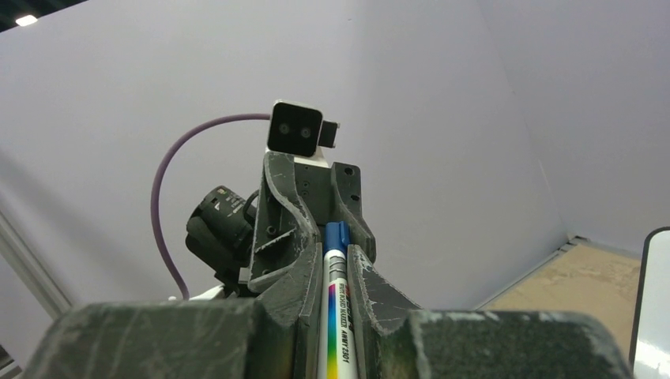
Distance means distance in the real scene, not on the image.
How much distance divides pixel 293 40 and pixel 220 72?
0.157 metres

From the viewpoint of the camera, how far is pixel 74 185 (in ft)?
2.060

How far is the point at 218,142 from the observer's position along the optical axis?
2.217 feet

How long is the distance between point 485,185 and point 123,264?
795mm

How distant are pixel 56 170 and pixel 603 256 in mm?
1110

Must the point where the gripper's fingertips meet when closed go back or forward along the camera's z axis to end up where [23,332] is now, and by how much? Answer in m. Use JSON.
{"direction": "back", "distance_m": 0.111}

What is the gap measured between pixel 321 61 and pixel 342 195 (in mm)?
539

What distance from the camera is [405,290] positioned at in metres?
0.790

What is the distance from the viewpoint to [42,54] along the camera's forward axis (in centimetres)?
60.0

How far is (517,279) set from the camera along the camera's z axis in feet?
2.791

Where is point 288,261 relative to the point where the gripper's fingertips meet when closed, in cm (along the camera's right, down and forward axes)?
(-2.8, 1.2, 4.7)

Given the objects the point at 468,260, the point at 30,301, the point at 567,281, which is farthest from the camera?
the point at 468,260

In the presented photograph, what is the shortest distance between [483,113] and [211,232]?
693 mm

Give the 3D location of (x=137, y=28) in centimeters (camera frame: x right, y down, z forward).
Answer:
(-37.6, -30.6, 62.7)

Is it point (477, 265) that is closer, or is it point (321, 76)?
point (321, 76)

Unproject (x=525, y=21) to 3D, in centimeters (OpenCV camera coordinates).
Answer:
(37.6, -35.4, 69.5)

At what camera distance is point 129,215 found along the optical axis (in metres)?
0.653

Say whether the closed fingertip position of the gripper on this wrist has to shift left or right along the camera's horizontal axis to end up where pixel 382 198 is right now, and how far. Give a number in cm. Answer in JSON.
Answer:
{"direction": "right", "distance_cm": 9.1}

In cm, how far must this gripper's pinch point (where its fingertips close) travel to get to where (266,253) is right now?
8.6

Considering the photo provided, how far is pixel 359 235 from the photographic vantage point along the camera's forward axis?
17.7 centimetres

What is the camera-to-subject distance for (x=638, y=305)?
445 millimetres

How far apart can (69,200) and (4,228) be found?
0.105m

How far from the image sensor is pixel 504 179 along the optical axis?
32.29 inches

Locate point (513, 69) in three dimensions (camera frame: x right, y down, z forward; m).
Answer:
(0.394, -0.284, 0.777)

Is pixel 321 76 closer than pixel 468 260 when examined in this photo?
Yes

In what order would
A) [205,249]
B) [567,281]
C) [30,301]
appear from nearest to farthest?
[205,249] < [30,301] < [567,281]
